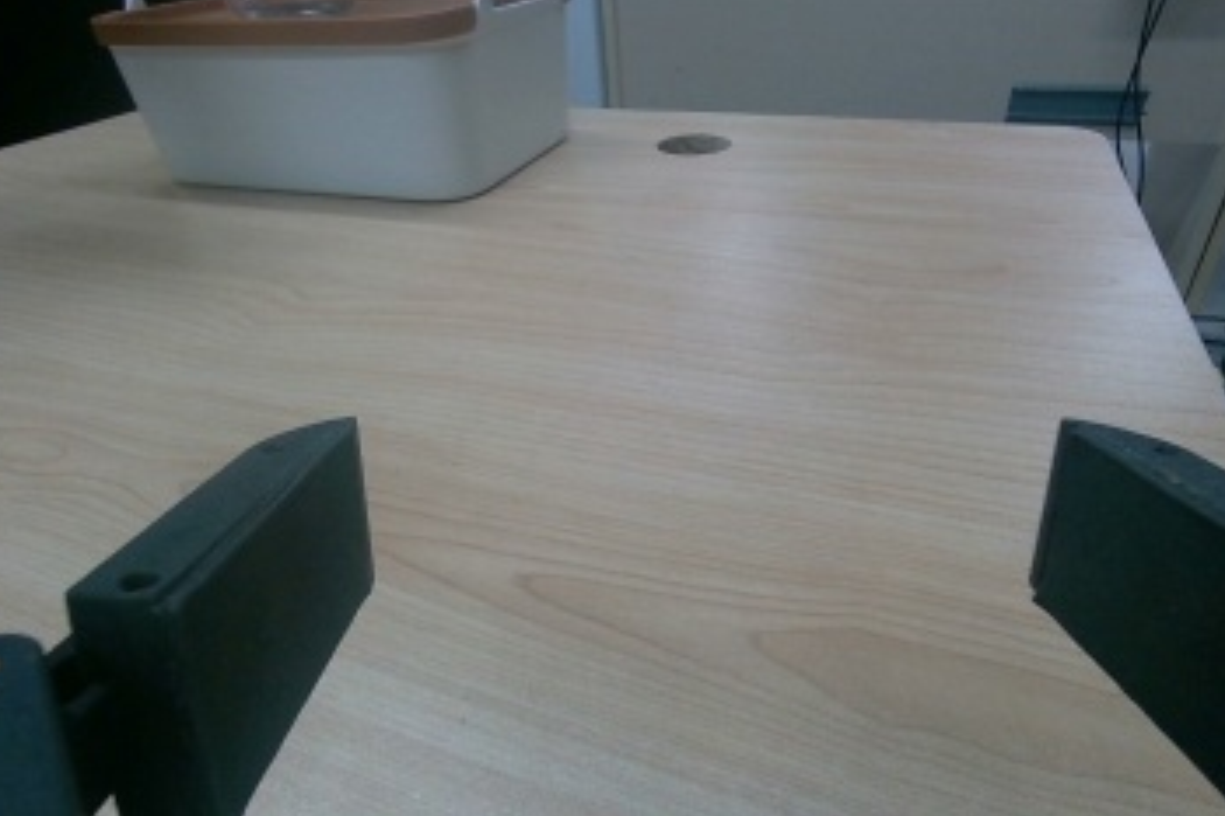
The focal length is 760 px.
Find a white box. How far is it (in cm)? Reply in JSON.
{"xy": [351, 120], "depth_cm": 51.0}
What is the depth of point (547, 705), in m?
0.19
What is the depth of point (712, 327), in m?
0.36
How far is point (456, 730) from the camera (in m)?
0.19
